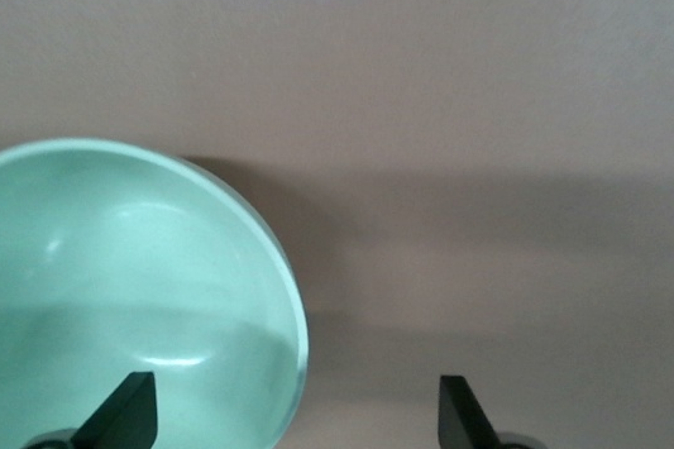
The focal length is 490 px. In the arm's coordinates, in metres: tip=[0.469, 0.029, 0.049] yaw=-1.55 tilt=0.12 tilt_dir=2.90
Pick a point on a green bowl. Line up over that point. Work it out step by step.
Green bowl: at (91, 262)
Going straight down, the gripper lands at: (303, 378)
Gap right in the image ≈ -0.097 m
Gap up in the image ≈ 0.024 m
Image right, in the arm's axes = (cos(yaw), sin(yaw)) = (cos(-1.55), sin(-1.55)) = (0.021, -1.000)
Image up, in the arm's axes = (-sin(yaw), cos(yaw)) = (1.000, 0.021)
Move = gap right · image right + gap up · image up = -0.097 · (0.021, -1.000) + 0.024 · (1.000, 0.021) = (0.022, 0.098) m
Goal = tip + move = (0.469, 0.029) + (0.022, 0.098) = (0.491, 0.127) m
Length of the move = √(0.022² + 0.098²) = 0.100 m
Already lined up (within 0.02 m)? 0.100 ≥ 0.02, so no
